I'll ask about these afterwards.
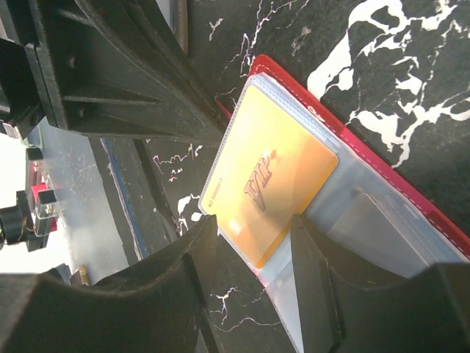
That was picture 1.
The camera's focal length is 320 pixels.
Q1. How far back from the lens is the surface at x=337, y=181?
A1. 12.9 centimetres.

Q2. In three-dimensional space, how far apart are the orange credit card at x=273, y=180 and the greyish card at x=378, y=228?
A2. 5.4 centimetres.

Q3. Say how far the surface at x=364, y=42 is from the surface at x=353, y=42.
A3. 0.5 centimetres.

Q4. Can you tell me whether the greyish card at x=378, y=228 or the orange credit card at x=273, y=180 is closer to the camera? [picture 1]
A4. The greyish card.

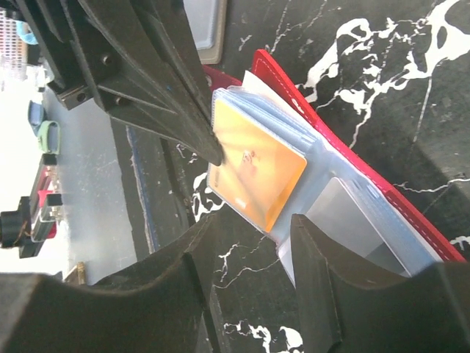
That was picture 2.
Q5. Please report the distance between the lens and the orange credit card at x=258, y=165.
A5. 16.3 centimetres.

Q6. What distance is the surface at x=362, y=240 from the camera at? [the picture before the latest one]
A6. 12.3 centimetres.

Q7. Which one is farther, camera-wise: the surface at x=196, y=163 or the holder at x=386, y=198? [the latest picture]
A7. The surface at x=196, y=163.

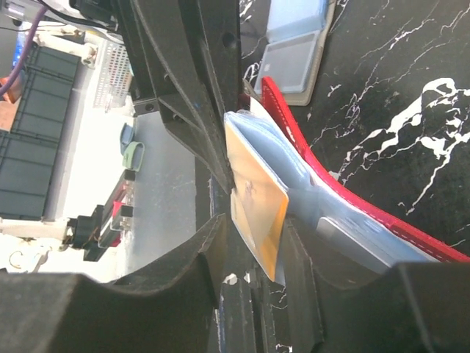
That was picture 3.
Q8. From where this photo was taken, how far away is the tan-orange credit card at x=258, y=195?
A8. 14.7 centimetres.

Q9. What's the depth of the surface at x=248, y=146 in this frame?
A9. 14.1 centimetres.

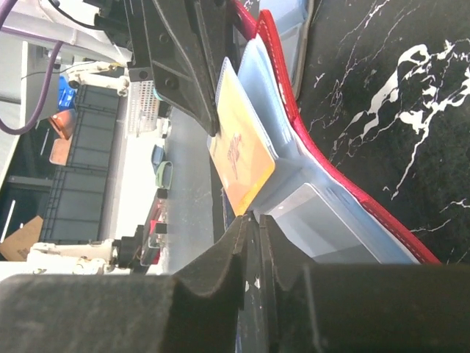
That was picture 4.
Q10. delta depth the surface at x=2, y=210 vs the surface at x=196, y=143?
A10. 184.2 centimetres.

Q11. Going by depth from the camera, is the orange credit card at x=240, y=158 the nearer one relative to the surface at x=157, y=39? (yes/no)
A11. Yes.

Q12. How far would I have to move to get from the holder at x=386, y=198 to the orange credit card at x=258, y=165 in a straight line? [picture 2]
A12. 6.4 centimetres.

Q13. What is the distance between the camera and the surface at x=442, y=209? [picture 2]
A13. 14.1 centimetres.

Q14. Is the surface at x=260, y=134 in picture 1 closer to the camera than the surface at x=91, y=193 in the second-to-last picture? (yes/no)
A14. Yes.

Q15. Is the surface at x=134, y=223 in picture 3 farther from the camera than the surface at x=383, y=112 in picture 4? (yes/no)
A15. Yes.

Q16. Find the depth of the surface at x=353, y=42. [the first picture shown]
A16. 11.7 centimetres.

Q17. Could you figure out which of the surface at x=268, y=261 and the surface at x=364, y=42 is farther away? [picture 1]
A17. The surface at x=268, y=261.

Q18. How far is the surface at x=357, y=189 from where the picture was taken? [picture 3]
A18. 23.7 centimetres.

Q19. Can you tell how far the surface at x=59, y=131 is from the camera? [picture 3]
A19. 245.2 centimetres.

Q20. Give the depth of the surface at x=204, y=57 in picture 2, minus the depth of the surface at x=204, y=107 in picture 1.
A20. 12.1 centimetres.

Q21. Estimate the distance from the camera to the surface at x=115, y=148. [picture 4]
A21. 268.5 centimetres.

